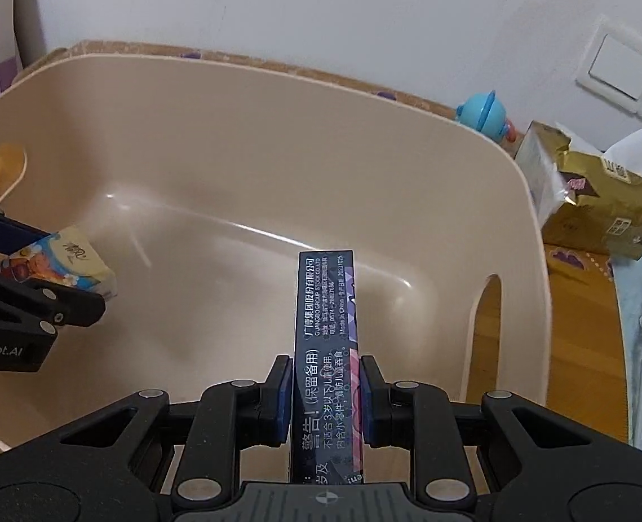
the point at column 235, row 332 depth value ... 0.244 m
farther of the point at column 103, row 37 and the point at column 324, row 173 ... the point at column 103, row 37
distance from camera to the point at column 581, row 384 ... 0.243 m
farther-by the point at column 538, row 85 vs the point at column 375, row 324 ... 0.140 m
